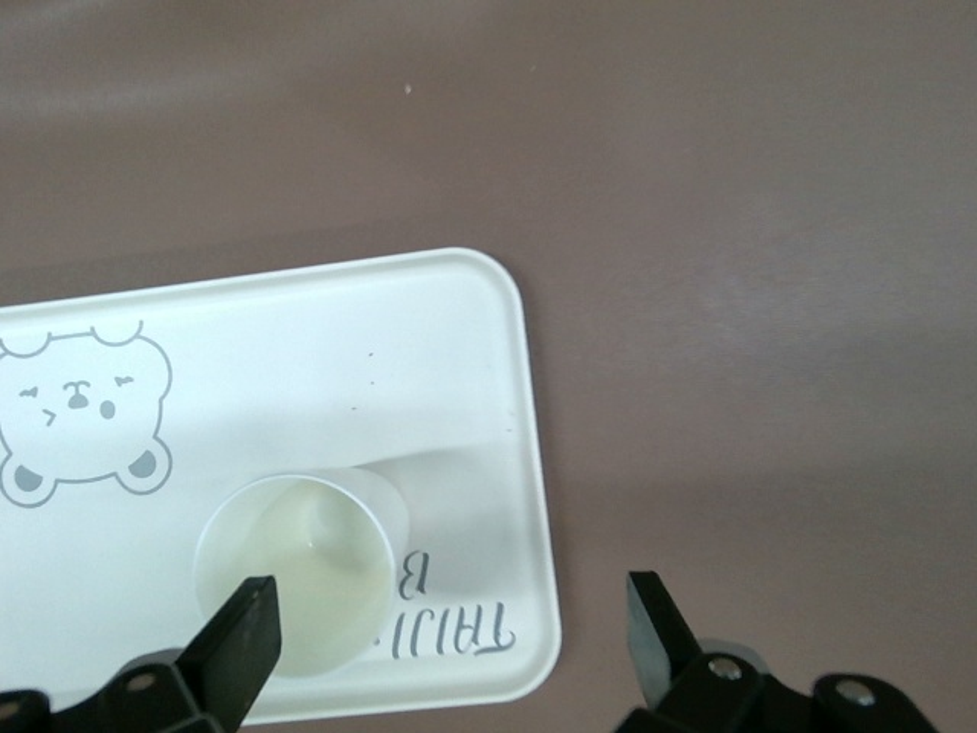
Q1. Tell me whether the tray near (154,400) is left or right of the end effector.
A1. left

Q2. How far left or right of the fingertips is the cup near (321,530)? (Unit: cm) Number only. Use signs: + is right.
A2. -7.4

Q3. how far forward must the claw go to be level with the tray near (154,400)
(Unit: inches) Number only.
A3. 5.7

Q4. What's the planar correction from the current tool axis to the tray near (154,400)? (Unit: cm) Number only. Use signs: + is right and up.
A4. -16.2, 2.7

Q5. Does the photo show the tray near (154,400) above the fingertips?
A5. yes

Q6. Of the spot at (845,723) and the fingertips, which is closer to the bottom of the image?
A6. the spot at (845,723)

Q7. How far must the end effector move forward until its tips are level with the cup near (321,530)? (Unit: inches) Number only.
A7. 5.2

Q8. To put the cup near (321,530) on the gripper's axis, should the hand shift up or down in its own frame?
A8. down

